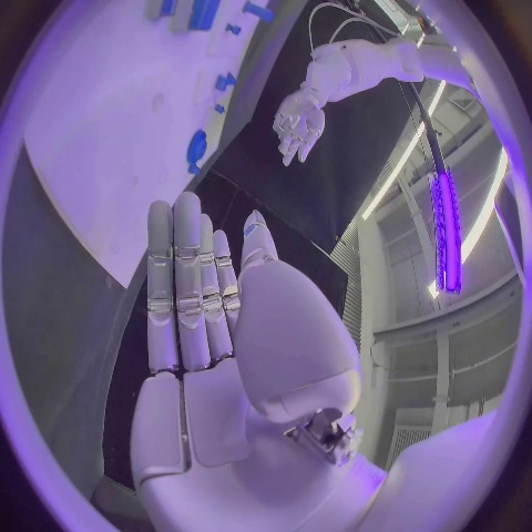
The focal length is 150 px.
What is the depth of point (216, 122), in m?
0.287
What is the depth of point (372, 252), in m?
1.917
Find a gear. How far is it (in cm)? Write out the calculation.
Pixel: (197, 147)
Opposite edges: (189, 173), (202, 129)
Size in pixels = sqrt((202 - 189)**2 + (173 - 129)**2) = 46 px
Real size ~ 7.8 cm
Distance from the camera = focal length * real size / size in pixels = 150 * 7.8 / 46 = 25.4 cm
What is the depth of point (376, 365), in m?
1.441
